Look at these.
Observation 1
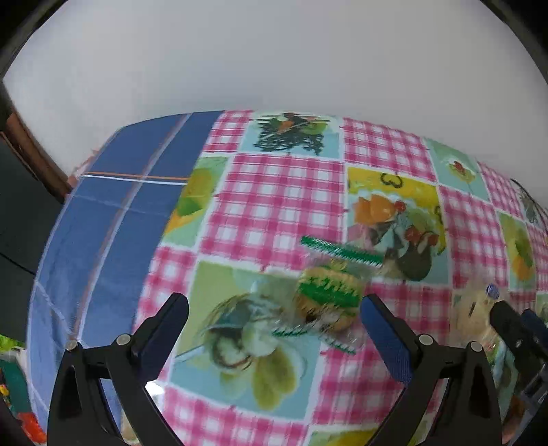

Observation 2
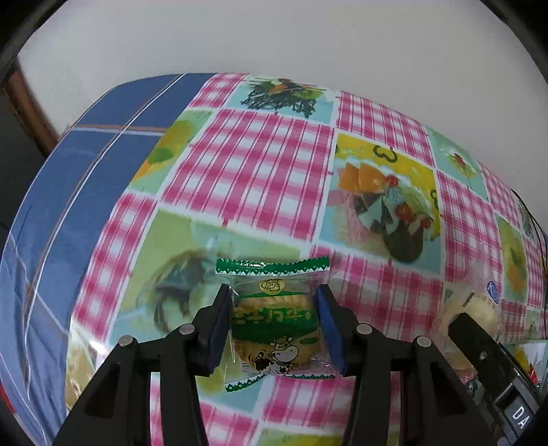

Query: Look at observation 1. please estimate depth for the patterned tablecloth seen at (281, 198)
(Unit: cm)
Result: Roughly 19.6 cm.
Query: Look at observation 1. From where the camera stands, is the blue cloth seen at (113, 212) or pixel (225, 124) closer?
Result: The blue cloth seen at (113, 212) is the nearer one.
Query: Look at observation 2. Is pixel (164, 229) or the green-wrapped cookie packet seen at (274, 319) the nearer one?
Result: The green-wrapped cookie packet seen at (274, 319), it seems.
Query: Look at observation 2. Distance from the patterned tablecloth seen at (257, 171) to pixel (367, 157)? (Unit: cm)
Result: About 10.2 cm, straight-line.
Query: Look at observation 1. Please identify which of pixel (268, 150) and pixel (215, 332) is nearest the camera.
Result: The closer one is pixel (215, 332).
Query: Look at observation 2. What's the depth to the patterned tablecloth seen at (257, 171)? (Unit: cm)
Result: Looks like 16.0 cm.
